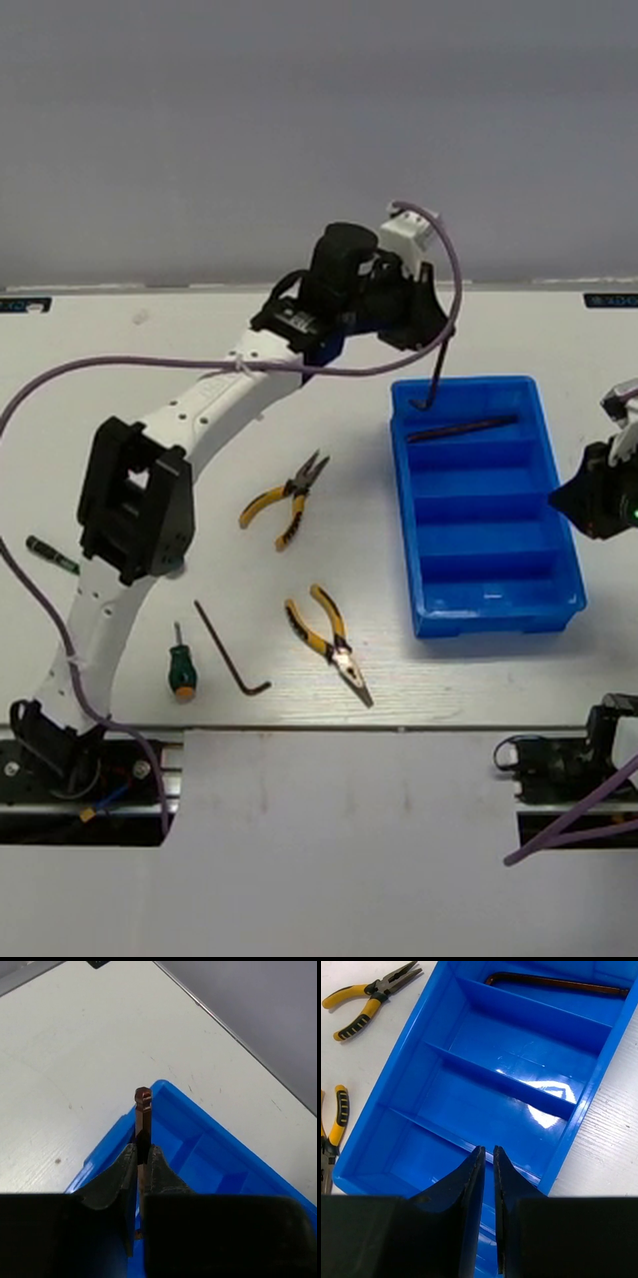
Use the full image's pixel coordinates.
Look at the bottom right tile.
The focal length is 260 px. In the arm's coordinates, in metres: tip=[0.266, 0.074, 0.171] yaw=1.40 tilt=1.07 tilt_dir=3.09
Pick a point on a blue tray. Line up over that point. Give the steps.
Blue tray: pixel (480, 1116)
Spot straight below the gripper: (489, 1152)
Offset right in the picture ≈ -0.052 m
Offset up in the picture ≈ 0.052 m
Picture right, in the arm's axes = (cos(yaw), sin(yaw)) = (cos(1.40), sin(1.40)) = (0.170, 0.985)
Picture up, in the arm's axes = (-sin(yaw), cos(yaw)) = (-0.985, 0.170)
Move = offset right * picture right + offset up * picture up = -0.052 * (0.170, 0.985) + 0.052 * (-0.985, 0.170) = (-0.060, -0.042) m
Goal = tip + move = (0.266, 0.074) + (-0.060, -0.042) = (0.206, 0.032) m
Distance to move = sqrt((-0.060)^2 + (-0.042)^2) = 0.073 m
Lined up to begin with (within 0.02 m)? 0.073 >= 0.02, so no
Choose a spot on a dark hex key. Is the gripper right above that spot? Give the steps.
Dark hex key: pixel (559, 983)
Spot straight below the gripper: (489, 1152)
Offset right in the picture ≈ 0.048 m
Offset up in the picture ≈ 0.212 m
Picture right, in the arm's axes = (cos(yaw), sin(yaw)) = (cos(1.40), sin(1.40)) = (0.170, 0.985)
Picture up, in the arm's axes = (-sin(yaw), cos(yaw)) = (-0.985, 0.170)
Move = offset right * picture right + offset up * picture up = 0.048 * (0.170, 0.985) + 0.212 * (-0.985, 0.170) = (-0.201, 0.083) m
Goal = tip + move = (0.266, 0.074) + (-0.201, 0.083) = (0.065, 0.157) m
Distance to move = sqrt((-0.201)^2 + 0.083^2) = 0.217 m
Lined up (within 0.02 m)? 0.217 >= 0.02, so no
